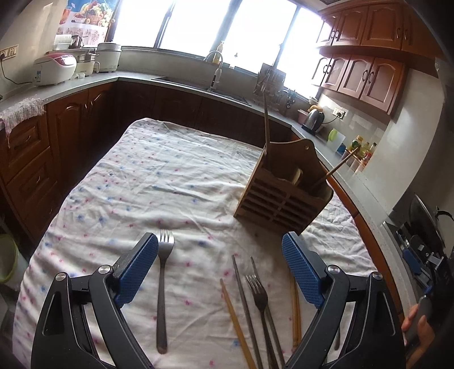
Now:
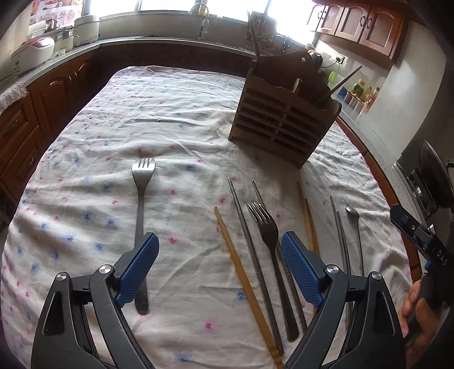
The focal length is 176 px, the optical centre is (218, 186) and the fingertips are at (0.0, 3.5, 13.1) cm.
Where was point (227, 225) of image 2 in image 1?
[229, 293]
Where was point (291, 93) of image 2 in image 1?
[292, 185]
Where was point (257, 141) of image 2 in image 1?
[258, 220]
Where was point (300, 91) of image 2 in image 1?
[299, 184]
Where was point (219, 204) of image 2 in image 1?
[224, 276]
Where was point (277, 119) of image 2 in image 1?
[277, 205]
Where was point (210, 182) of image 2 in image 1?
[218, 258]
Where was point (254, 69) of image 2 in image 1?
[263, 162]
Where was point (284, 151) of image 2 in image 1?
[280, 228]
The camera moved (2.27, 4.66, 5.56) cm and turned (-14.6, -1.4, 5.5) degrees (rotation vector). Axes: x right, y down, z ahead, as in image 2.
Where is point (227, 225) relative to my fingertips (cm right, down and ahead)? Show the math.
Match in image 1: (229, 293)
Lens distortion: too large to triangulate
Estimated depth ≈ 18.7 cm
Right of the camera ≈ 1.0 cm
Down from the camera ≈ 4.3 cm
From the fingertips = (right, down, depth) − fingertips = (1.0, 4.3, 18.7) − (0.0, 3.5, 13.1) = (1.0, 0.8, 5.6) cm
Between the fingers? no
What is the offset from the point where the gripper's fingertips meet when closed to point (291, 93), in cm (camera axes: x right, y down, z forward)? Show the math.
Match in image 1: (292, 185)
Lens distortion: too large to triangulate
Estimated depth ≈ 20.2 cm
Right of the camera ≈ 10.1 cm
Down from the camera ≈ -12.8 cm
From the fingertips = (right, down, depth) − fingertips = (10.1, -12.8, 20.2) − (0.0, 3.5, 13.1) = (10.1, -16.3, 7.1) cm
Between the fingers? no
